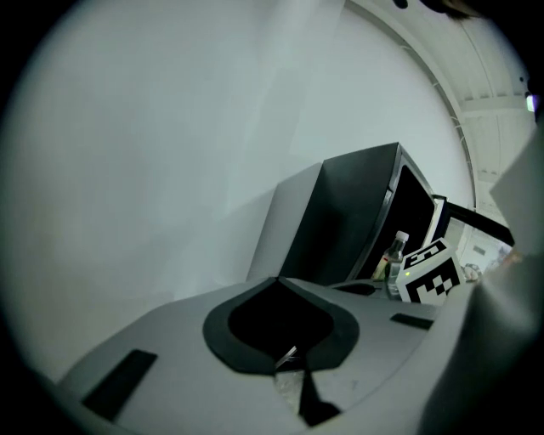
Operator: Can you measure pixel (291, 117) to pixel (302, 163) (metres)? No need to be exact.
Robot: Around 0.19m.
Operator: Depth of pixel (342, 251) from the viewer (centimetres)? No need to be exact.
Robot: It's roughly 29cm from the lens.
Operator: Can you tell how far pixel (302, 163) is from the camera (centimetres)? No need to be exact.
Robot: I'd say 52cm.
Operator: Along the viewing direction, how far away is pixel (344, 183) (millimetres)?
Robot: Estimated at 353mm.
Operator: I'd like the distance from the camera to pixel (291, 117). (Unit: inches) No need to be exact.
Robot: Maybe 16in.
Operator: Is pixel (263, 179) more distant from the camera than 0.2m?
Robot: Yes
